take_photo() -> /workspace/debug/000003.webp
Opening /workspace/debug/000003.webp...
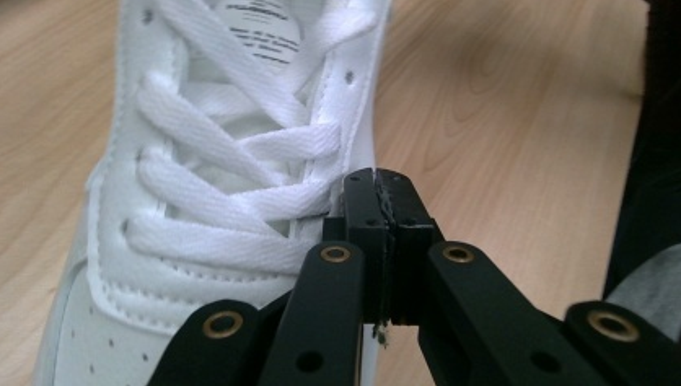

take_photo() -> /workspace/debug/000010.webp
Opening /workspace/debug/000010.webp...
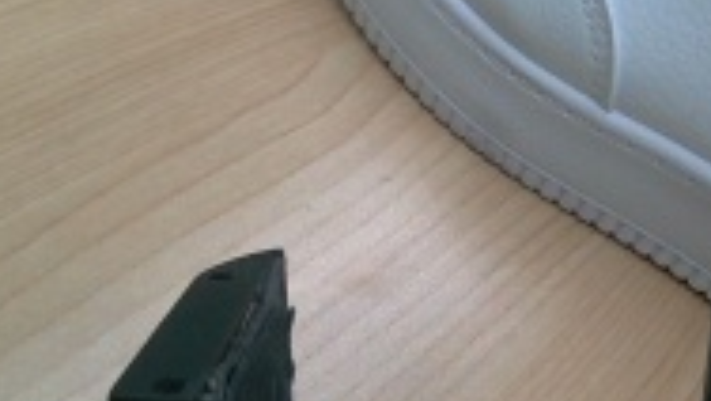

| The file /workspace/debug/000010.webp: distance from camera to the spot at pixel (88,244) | 16.8 cm |
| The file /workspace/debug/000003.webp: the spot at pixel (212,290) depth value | 10.1 cm |
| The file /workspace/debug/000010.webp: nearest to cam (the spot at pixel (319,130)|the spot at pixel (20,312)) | the spot at pixel (20,312) |
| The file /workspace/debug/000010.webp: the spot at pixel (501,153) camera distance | 19.3 cm |
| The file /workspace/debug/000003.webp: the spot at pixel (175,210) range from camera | 10.2 cm |
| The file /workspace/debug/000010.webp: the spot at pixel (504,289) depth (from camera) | 17.8 cm |
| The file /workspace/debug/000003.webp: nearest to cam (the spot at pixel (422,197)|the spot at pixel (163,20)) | the spot at pixel (163,20) |
